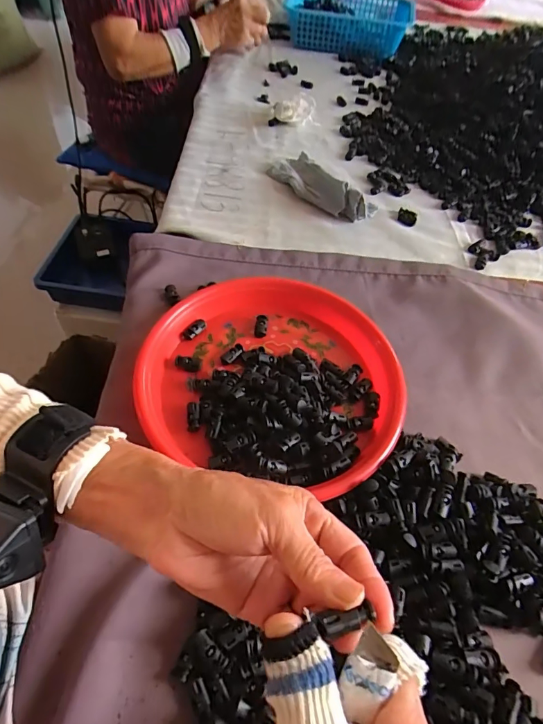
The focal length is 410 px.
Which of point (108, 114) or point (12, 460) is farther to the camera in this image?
point (108, 114)

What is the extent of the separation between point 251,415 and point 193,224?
31.9 centimetres

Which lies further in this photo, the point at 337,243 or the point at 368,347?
the point at 337,243

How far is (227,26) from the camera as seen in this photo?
851 mm

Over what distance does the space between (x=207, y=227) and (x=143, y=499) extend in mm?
440

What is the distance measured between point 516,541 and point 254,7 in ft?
3.421

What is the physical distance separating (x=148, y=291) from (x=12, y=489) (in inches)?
11.93

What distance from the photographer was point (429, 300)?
19.79 inches

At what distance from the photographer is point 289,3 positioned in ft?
3.387

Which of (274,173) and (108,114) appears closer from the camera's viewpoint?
(274,173)

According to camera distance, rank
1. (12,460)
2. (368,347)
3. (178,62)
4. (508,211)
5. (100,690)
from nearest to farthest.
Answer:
(12,460) < (100,690) < (368,347) < (508,211) < (178,62)

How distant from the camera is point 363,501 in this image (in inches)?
13.31

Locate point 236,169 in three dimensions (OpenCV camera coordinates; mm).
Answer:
(-56, -310, 668)

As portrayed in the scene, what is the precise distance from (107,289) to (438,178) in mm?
644

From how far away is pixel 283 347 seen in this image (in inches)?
17.89

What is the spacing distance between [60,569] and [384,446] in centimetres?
28.1

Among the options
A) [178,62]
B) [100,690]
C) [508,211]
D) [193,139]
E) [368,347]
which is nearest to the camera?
[100,690]

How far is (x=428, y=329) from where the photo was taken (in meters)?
0.479

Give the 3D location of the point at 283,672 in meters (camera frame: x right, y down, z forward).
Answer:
(0.005, 0.121, 0.159)

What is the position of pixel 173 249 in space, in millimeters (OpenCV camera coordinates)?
(-125, -143, 523)

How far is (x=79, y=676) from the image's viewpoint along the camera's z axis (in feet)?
0.870

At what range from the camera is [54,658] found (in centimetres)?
27.8

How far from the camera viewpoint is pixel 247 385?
1.294 feet
